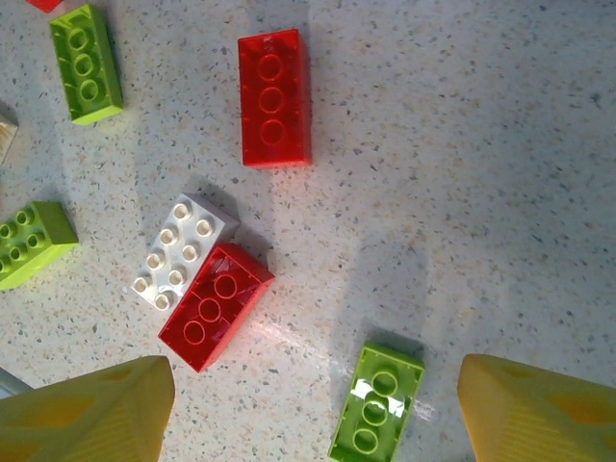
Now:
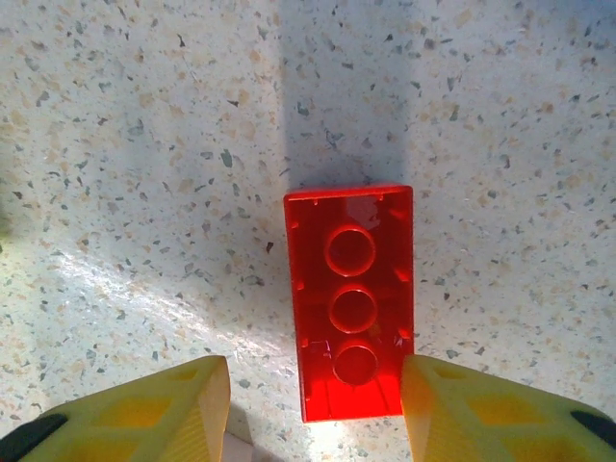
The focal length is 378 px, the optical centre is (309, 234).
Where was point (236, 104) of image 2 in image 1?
[227, 22]
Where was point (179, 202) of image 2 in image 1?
[201, 77]
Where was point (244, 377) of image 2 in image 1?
[235, 176]
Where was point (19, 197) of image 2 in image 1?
[132, 86]
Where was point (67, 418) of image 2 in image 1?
on the gripper
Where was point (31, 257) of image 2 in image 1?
[135, 116]
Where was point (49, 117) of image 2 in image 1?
[147, 45]
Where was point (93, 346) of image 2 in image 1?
[160, 163]
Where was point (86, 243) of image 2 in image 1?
[159, 105]
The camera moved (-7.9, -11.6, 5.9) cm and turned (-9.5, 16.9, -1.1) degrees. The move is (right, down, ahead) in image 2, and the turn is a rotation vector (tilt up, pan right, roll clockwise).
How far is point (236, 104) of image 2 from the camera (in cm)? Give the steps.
Same point in image 1: (227, 22)
Lens distortion: small
Corrected for the turn = (227, 22) rotated by (9.5, -16.9, 1.1) degrees = (84, -109)
Disparity in y = -109 - 104 = -213 px
Pixels from centre = -109 - 234 = -343 px
Depth = (focal length * move down - pixels from centre * move ahead) / disparity = (378 * (-11.6) - (-343) * 5.9) / (-213) = (-4384.8 - (-2023.7)) / (-213) = -2361.1 / (-213) = 11.1 cm
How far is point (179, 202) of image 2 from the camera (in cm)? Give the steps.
Same point in image 1: (201, 77)
Lens distortion: small
Corrected for the turn = (201, 77) rotated by (9.5, -16.9, 1.1) degrees = (50, -39)
Disparity in y = -39 - 202 = -241 px
Pixels from centre = -39 - 234 = -273 px
Depth = (focal length * move down - pixels from centre * move ahead) / disparity = (378 * (-11.6) - (-273) * 5.9) / (-241) = (-4384.8 - (-1610.7)) / (-241) = -2774.1 / (-241) = 11.5 cm
